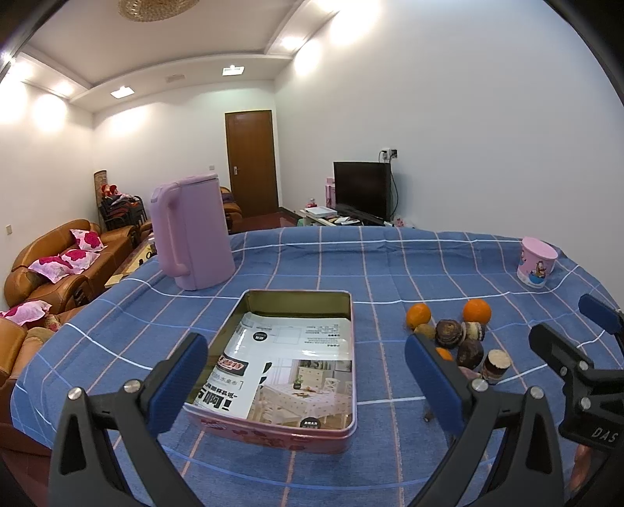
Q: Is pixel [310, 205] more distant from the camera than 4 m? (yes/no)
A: no
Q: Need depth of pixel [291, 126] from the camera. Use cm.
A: 328 cm
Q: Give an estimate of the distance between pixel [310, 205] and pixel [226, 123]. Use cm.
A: 259 cm
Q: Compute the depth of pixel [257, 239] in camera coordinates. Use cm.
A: 55 cm
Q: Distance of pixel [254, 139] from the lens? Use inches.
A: 153 in
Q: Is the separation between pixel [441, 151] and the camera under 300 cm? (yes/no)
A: yes
